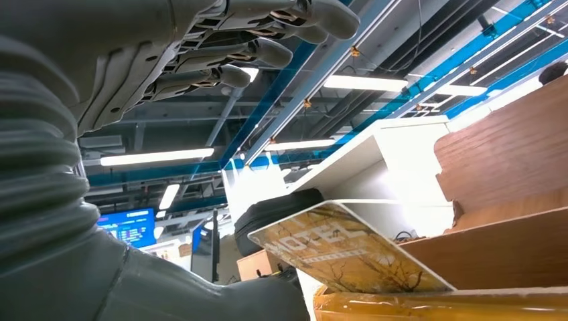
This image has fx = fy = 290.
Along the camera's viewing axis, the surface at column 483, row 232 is 9.9 cm out.
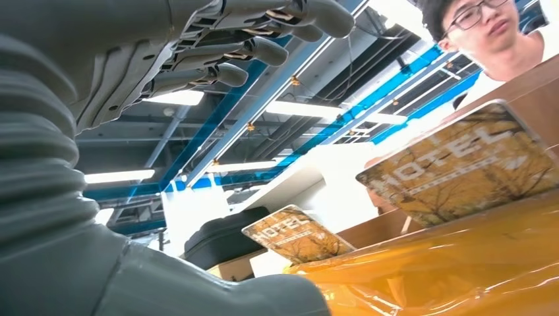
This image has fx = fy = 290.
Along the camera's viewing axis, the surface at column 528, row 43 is 64.4 cm out.
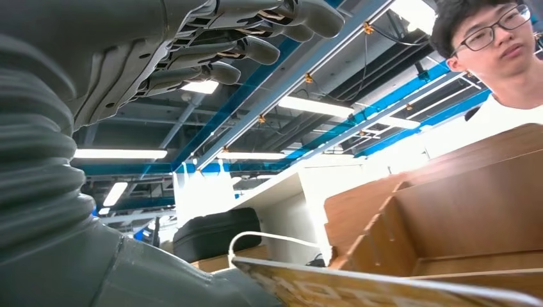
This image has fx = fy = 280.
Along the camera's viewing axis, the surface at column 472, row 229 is 16.8 cm out.
